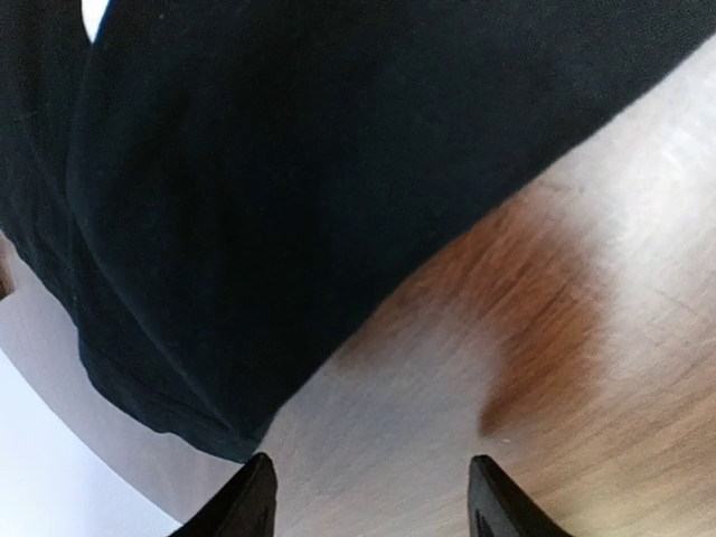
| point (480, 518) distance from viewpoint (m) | 0.080 |
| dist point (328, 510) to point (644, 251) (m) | 0.159 |
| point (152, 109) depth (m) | 0.070 |
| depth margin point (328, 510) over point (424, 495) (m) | 0.031 |
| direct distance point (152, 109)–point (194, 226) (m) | 0.030 |
